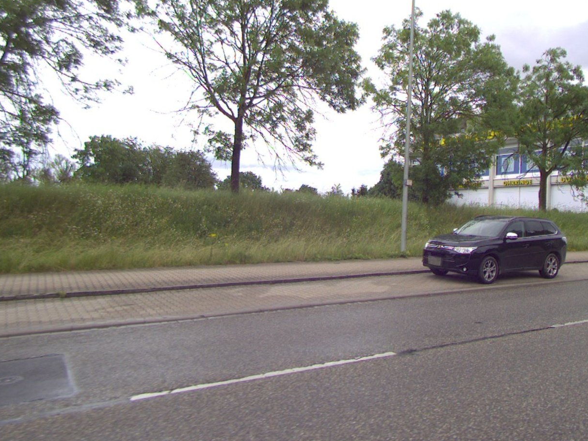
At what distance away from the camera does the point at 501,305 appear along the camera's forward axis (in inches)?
334

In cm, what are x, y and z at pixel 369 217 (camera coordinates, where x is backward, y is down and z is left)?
(-2102, -13, -335)

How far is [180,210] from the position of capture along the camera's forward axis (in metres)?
17.4

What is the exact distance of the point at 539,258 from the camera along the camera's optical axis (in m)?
13.1

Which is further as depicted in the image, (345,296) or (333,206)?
(333,206)

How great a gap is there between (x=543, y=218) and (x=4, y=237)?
1040 inches

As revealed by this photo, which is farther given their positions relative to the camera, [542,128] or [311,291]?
[542,128]

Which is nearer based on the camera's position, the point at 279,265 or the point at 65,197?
the point at 279,265

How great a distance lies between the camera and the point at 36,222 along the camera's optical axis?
1465 cm

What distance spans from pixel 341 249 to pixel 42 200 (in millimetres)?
9883

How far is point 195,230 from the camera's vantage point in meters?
16.6

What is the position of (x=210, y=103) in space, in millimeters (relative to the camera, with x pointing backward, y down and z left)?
(-20157, -4743, 3501)

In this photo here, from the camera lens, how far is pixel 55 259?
38.9 ft

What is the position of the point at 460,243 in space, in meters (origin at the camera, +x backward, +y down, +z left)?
(-11.68, 0.55, -4.12)

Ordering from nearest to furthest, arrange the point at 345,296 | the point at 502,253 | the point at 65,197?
1. the point at 345,296
2. the point at 502,253
3. the point at 65,197

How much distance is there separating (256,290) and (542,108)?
2514cm

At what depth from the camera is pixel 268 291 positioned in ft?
32.3

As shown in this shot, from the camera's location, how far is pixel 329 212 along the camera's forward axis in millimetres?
20074

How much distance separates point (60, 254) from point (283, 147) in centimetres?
1016

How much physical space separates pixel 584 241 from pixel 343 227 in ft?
42.7

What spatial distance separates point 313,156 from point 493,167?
3692 cm

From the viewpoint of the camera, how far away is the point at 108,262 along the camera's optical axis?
12419 mm

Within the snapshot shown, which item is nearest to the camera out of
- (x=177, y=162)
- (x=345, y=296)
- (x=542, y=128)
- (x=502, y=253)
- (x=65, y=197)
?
(x=345, y=296)
